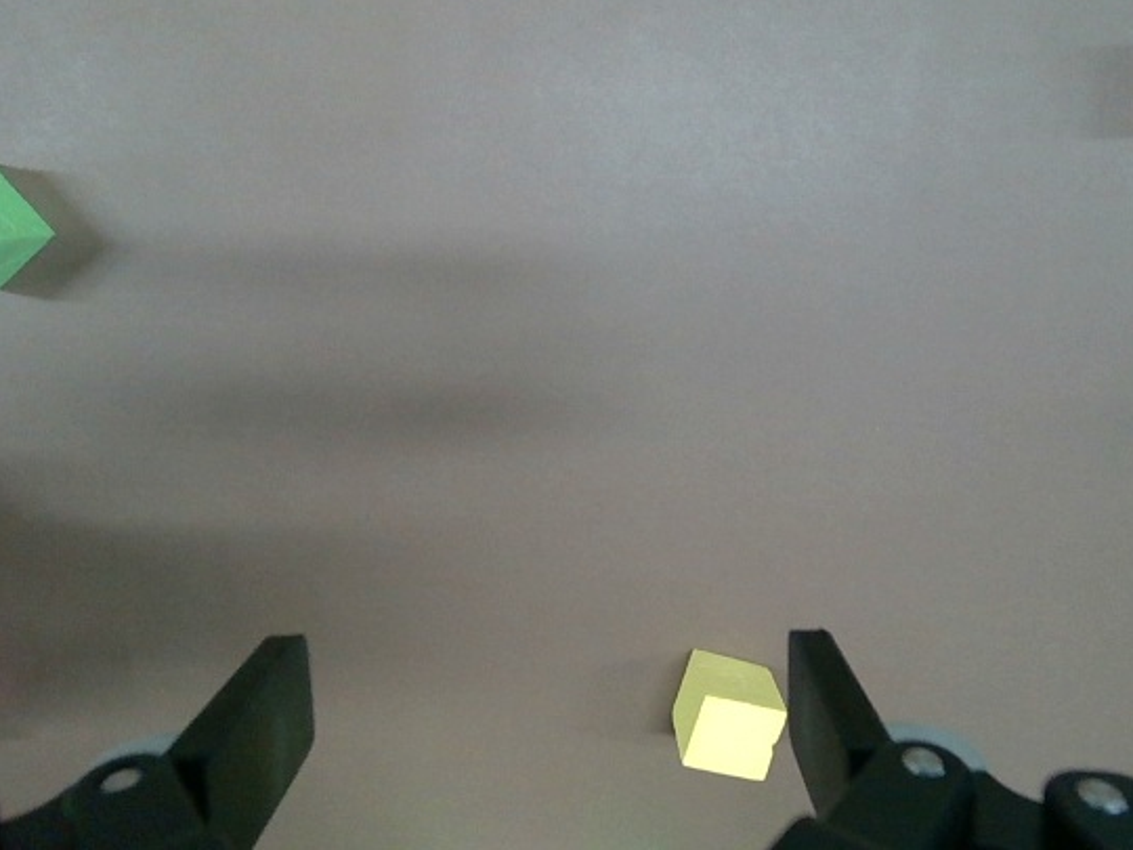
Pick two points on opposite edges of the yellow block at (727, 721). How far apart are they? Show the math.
Real span ≈ 7.9 cm
Edges: (715, 772), (743, 662)
Span in pixels = √((743 - 715)² + (772 - 662)²) = 114 px
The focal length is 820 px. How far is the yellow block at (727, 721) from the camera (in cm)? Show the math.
Distance from the camera = focal length × real span / span in pixels = 820 × 7.9 / 114 = 56.8 cm
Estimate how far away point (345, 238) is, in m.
0.548
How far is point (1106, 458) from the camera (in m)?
0.602
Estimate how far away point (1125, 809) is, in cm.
9.2
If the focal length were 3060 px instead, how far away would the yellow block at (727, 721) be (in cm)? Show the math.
Distance from the camera = focal length × real span / span in pixels = 3060 × 7.9 / 114 = 212.1 cm
